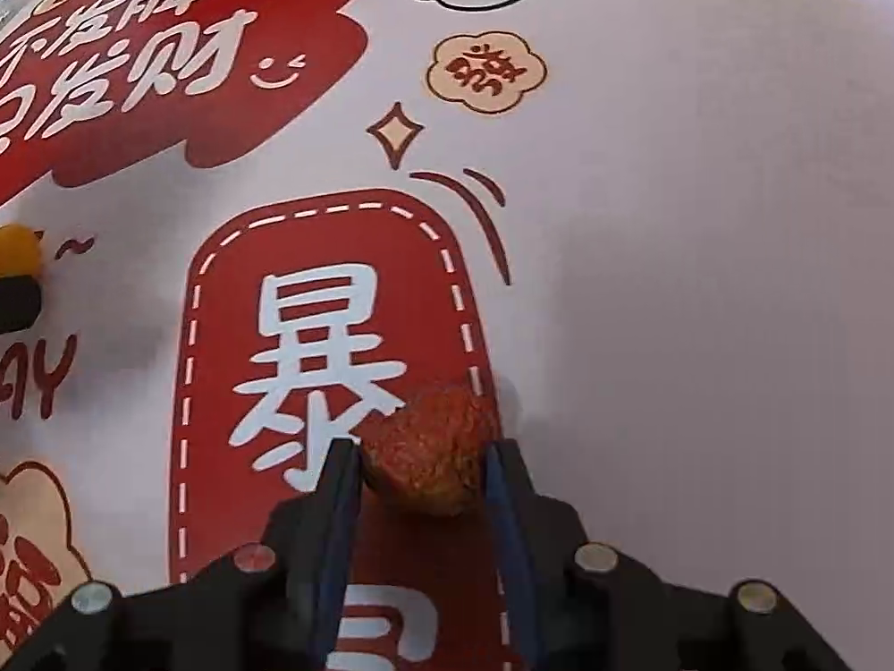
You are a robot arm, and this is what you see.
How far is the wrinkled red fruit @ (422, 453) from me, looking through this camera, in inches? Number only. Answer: 4.6
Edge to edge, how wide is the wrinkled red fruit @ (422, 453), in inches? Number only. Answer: 1.3
